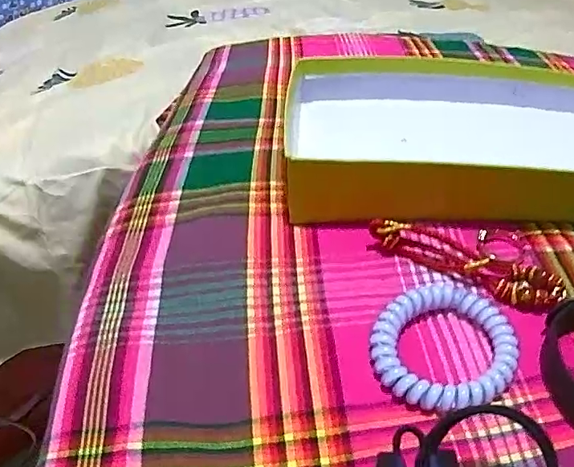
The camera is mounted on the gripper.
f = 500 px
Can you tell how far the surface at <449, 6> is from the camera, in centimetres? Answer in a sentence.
From the viewpoint of this photo, the surface at <449, 6> is 94.9cm away.
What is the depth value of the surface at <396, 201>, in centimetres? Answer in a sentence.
The surface at <396, 201> lies at roughly 21.9cm from the camera.
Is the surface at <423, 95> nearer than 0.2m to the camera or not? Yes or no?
no
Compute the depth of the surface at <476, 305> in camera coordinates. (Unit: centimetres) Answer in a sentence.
The surface at <476, 305> sits 17.5cm from the camera.
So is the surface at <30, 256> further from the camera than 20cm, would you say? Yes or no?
yes
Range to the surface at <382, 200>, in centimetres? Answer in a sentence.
The camera sees the surface at <382, 200> at a depth of 21.9cm.
